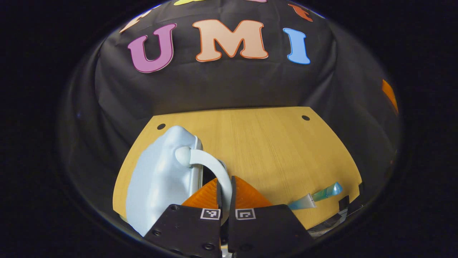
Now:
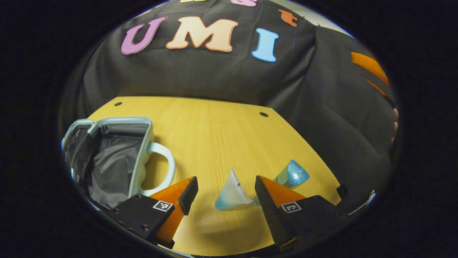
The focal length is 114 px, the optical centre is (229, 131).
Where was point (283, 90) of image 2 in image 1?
[318, 89]
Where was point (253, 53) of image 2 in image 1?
[289, 57]
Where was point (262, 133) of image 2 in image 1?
[309, 141]
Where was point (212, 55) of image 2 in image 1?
[250, 64]
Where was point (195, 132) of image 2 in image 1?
[259, 150]
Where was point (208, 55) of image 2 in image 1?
[247, 65]
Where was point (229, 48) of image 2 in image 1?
[265, 55]
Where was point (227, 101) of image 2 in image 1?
[270, 106]
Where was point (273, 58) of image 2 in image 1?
[308, 60]
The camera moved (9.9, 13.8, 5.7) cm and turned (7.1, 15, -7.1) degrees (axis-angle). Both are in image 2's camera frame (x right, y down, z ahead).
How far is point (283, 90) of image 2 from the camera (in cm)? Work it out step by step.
In image 1: (318, 89)
Lens distortion: too large to triangulate
Estimated depth ~ 66.7 cm
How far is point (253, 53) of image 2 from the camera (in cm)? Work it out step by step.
In image 1: (289, 57)
Lens distortion: too large to triangulate
Estimated depth ~ 48.1 cm
